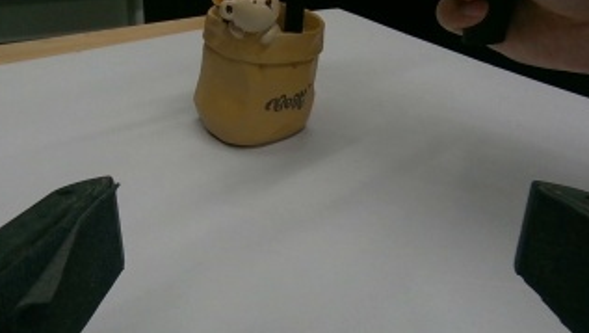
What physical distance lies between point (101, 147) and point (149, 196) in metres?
0.059

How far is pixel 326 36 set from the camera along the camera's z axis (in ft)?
1.651

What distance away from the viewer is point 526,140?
350 millimetres

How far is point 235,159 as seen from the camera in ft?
0.865

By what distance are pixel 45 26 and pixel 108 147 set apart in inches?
61.06

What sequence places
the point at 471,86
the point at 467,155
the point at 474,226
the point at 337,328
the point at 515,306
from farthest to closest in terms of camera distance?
1. the point at 471,86
2. the point at 467,155
3. the point at 474,226
4. the point at 515,306
5. the point at 337,328

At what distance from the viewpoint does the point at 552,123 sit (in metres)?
0.386

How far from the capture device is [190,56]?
38.9 cm

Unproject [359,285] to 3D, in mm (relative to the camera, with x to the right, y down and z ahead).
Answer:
(31, 57, 195)

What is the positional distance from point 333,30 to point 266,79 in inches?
12.28

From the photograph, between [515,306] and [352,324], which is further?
[515,306]

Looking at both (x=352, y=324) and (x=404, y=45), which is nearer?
(x=352, y=324)

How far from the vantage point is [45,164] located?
0.229 m

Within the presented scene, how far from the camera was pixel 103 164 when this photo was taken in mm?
238

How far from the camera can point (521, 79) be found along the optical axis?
478 millimetres

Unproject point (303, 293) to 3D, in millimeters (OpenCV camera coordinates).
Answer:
(4, 59, 186)

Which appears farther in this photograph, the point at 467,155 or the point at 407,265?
the point at 467,155

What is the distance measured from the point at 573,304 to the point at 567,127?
37.1cm

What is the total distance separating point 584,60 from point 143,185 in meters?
0.249

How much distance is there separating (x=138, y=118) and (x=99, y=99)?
1.59 inches

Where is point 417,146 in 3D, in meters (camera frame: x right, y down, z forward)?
(0.094, -0.016, 0.314)

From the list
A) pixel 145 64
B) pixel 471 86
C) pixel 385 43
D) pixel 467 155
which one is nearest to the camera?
pixel 467 155

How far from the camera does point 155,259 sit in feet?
0.615
